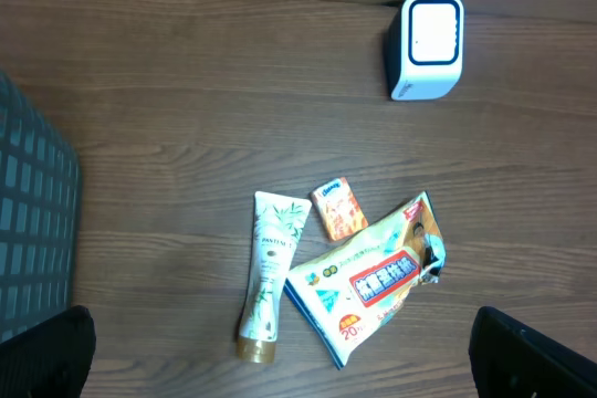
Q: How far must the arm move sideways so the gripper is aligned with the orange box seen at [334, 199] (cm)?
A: 7.9cm to the right
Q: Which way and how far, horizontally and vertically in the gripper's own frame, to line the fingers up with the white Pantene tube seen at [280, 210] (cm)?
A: 0.6cm to the right, then 15.2cm down
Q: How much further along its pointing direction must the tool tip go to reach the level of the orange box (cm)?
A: 36.4cm
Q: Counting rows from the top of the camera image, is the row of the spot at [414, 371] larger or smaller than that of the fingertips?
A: larger
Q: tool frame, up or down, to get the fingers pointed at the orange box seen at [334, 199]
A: down
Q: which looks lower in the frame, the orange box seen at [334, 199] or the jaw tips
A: the jaw tips
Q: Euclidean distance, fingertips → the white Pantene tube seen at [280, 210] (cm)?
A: 38.6cm
